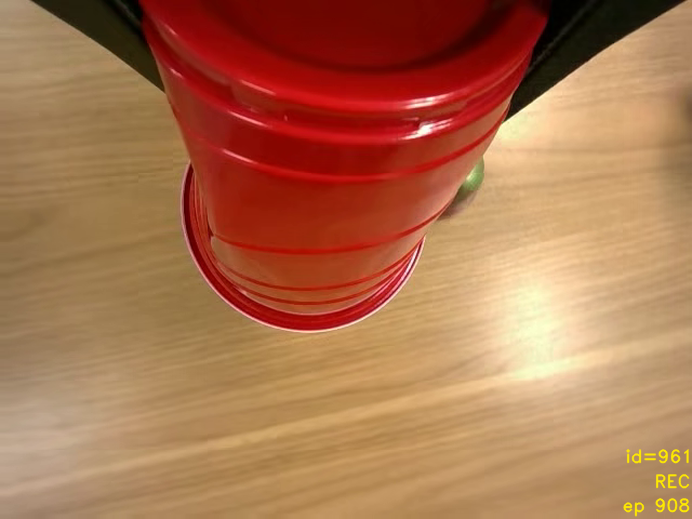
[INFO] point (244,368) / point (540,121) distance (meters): 0.28
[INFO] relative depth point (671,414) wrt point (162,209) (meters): 0.06
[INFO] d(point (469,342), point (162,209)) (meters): 0.24
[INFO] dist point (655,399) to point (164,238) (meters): 0.40
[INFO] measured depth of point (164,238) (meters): 0.28
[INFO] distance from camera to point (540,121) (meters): 0.30
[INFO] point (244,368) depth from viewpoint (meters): 0.30
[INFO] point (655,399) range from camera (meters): 0.34
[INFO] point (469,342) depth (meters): 0.31
